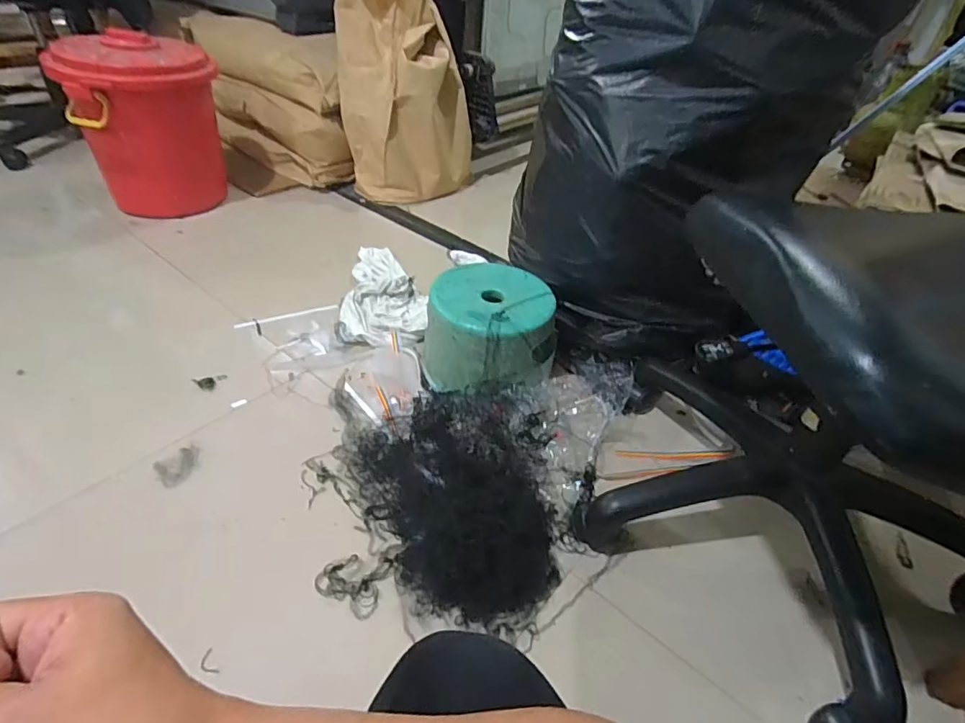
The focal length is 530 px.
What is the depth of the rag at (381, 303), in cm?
120.8
